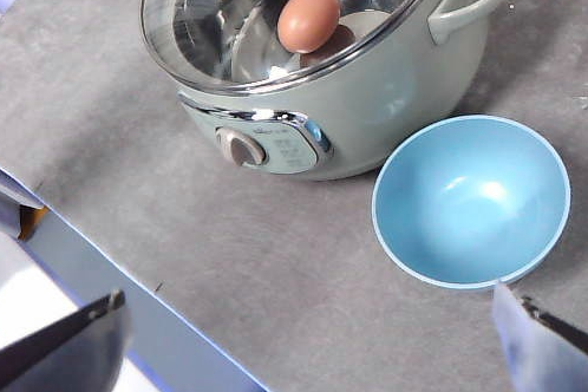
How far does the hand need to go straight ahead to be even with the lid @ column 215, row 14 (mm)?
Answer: 369 mm
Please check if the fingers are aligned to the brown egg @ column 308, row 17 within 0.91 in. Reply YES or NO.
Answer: NO
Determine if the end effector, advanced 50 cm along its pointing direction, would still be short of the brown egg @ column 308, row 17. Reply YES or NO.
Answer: NO
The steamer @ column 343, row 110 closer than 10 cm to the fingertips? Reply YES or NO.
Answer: NO
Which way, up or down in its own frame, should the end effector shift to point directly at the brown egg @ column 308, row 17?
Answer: Up
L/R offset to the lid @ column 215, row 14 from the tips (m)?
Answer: Left: 0.09 m
